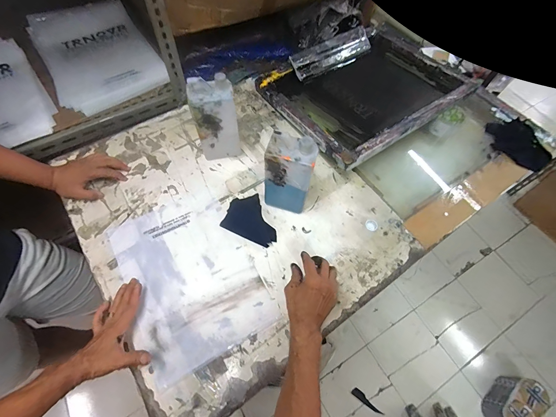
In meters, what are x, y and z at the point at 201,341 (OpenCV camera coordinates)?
(-0.145, 0.252, 0.515)

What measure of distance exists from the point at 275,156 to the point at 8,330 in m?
0.705

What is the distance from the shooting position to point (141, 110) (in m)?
0.741

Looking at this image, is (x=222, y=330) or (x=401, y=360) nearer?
(x=222, y=330)

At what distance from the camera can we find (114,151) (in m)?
0.705

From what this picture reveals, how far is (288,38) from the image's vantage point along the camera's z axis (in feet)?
3.455

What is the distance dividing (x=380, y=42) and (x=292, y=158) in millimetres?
679

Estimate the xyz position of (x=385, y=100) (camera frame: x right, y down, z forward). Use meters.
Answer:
(0.309, -0.311, 0.781)

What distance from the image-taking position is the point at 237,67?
3.543 ft

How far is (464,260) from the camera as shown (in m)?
1.378

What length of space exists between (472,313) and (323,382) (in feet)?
2.538

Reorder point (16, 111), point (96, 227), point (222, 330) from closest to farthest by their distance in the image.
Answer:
point (222, 330) → point (96, 227) → point (16, 111)

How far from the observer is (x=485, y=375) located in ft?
4.003

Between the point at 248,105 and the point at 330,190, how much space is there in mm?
355

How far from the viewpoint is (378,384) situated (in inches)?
45.15

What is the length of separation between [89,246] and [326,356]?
93.2cm

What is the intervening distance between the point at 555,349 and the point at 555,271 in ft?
1.160

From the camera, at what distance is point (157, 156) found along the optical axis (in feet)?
2.311

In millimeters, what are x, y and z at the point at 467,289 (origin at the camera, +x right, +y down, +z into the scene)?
(928, 394, 1326)

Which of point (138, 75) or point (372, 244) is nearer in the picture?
point (372, 244)

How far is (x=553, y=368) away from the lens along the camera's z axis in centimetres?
120.2

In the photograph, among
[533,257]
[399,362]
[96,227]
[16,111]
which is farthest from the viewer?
[533,257]
